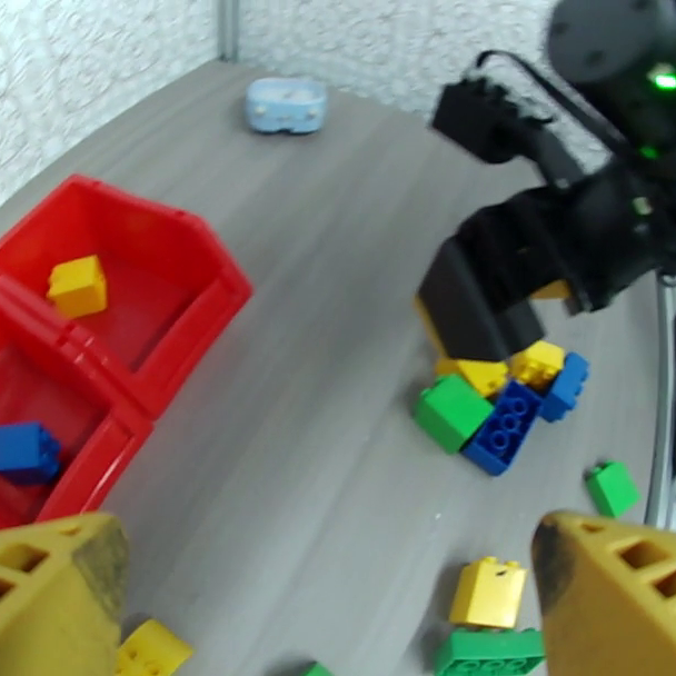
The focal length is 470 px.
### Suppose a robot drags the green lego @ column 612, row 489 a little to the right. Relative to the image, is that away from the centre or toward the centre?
away from the centre

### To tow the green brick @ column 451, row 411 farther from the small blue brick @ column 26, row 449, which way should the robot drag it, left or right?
right

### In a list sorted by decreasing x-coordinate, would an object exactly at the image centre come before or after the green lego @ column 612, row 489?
after

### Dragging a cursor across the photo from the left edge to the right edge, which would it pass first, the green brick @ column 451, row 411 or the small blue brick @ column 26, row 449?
the small blue brick

